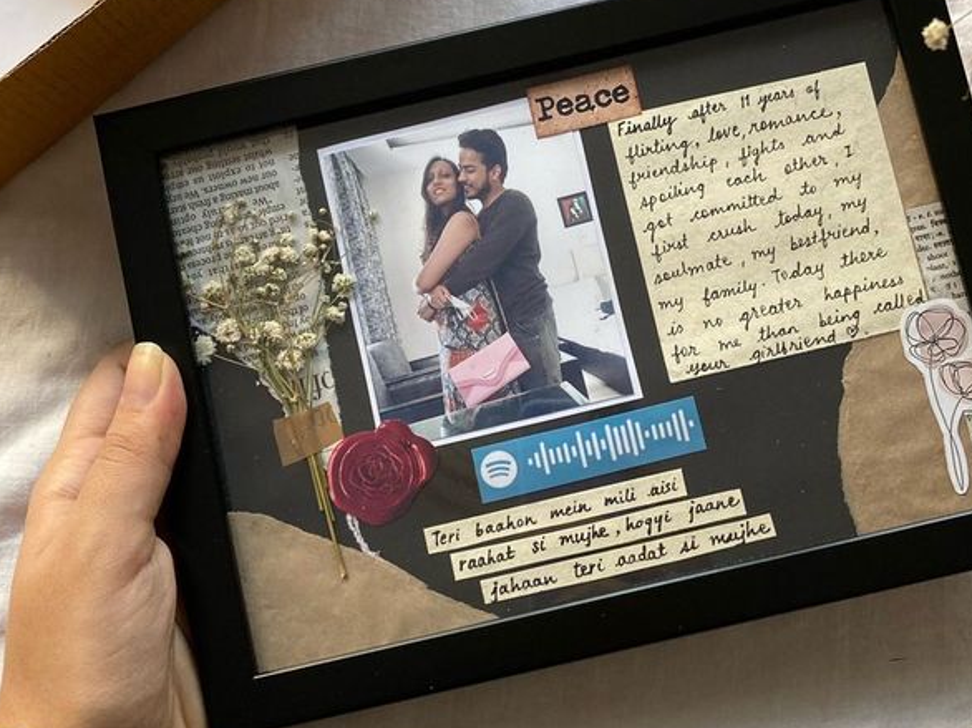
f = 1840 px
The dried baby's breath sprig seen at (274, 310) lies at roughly 501 mm from the camera.
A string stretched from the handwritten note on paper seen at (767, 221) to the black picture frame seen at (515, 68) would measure 80 mm.
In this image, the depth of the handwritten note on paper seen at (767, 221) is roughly 502 mm.
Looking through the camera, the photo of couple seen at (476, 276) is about 501 mm away.
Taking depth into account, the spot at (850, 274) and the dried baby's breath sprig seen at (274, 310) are 157 mm apart.
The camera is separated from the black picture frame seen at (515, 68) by 501 mm.
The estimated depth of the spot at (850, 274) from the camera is 500 mm.
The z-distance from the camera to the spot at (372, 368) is 500 mm.
